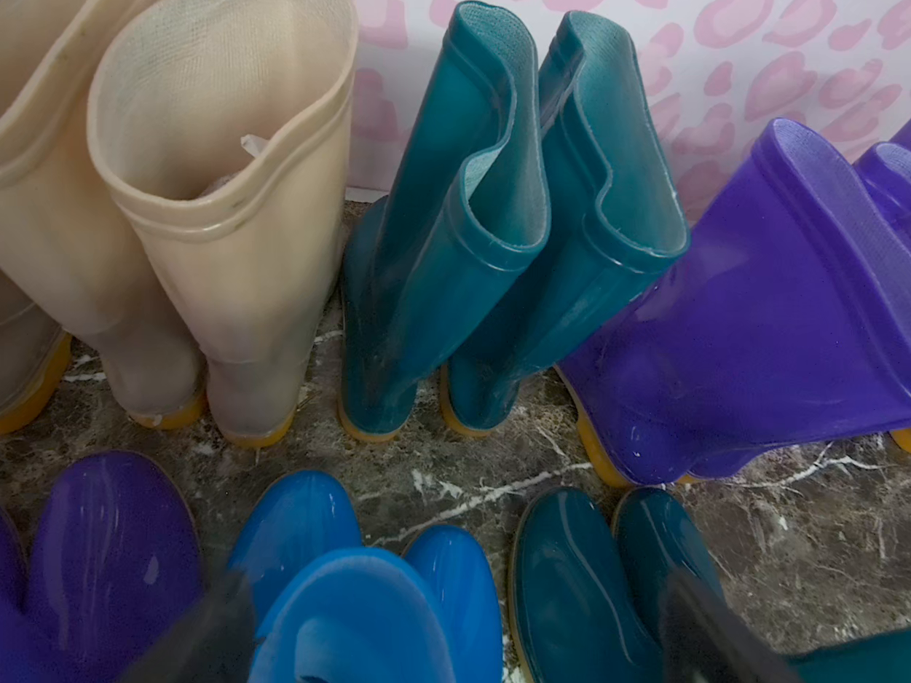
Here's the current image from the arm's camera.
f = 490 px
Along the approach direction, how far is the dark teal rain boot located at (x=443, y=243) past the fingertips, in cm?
Approximately 12.7 centimetres
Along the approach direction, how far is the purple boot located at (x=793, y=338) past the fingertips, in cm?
Approximately 17.2 centimetres
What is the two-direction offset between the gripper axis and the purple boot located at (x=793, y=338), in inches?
Right 7.3 inches and down 1.7 inches
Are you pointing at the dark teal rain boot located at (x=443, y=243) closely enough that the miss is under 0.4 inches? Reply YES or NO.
NO
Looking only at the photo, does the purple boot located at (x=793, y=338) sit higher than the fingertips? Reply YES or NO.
YES
